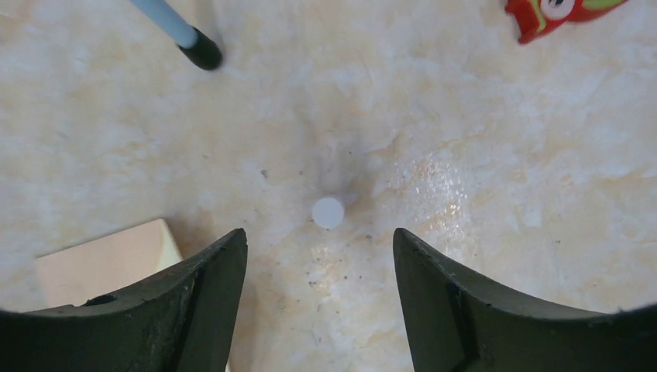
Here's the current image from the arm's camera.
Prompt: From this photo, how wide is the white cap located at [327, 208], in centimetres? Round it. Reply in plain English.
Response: The breadth of the white cap located at [327, 208] is about 2 centimetres.

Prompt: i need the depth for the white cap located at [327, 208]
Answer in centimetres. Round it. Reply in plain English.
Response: The white cap located at [327, 208] has a depth from the camera of 21 centimetres.

